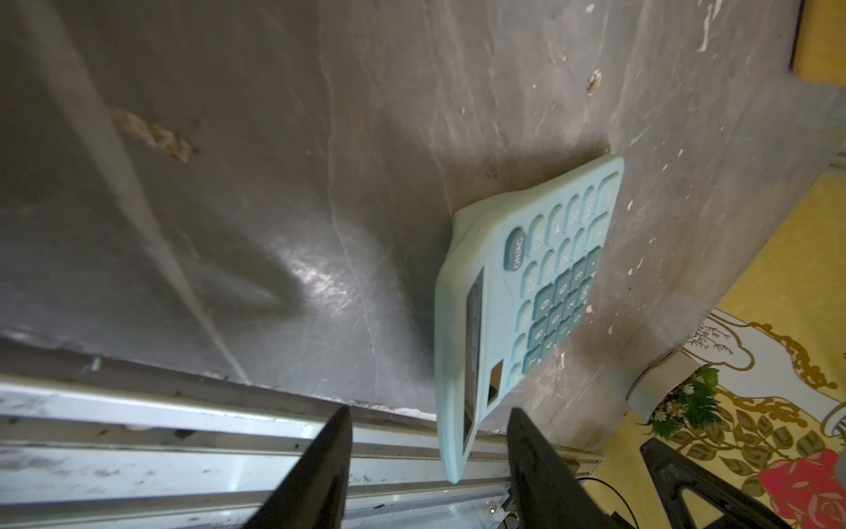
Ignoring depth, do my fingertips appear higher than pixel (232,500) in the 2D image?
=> Yes.
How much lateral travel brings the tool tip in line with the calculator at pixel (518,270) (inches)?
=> Right 1.6 inches.
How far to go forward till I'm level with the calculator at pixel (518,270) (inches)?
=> 2.0 inches.
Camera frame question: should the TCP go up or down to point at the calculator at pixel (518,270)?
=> Up.
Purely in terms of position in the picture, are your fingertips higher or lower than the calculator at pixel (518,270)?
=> Lower.
